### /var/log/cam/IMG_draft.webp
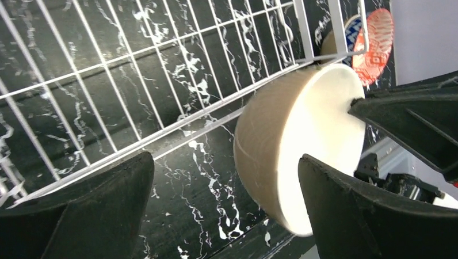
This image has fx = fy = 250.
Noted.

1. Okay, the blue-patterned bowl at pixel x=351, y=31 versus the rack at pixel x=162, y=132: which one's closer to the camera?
The rack is closest.
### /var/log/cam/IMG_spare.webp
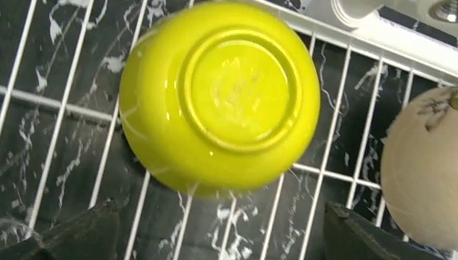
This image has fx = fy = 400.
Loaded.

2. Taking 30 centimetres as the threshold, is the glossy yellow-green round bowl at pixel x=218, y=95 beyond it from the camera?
no
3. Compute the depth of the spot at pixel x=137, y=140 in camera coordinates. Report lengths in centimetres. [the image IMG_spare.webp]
It's about 20.2 centimetres away.
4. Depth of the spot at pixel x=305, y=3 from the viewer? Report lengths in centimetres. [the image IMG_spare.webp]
Somewhere near 30.6 centimetres.
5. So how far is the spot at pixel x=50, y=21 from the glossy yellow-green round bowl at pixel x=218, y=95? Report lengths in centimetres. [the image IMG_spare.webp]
approx 13.9 centimetres
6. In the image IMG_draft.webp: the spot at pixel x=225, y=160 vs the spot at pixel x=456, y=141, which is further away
the spot at pixel x=225, y=160
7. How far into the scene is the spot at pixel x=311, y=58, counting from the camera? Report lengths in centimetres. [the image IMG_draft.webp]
It's roughly 35.7 centimetres from the lens.
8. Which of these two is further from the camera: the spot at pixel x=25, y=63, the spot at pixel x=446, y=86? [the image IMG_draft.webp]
The spot at pixel x=25, y=63, it's more distant.
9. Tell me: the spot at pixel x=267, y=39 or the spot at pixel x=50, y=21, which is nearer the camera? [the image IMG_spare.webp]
the spot at pixel x=267, y=39
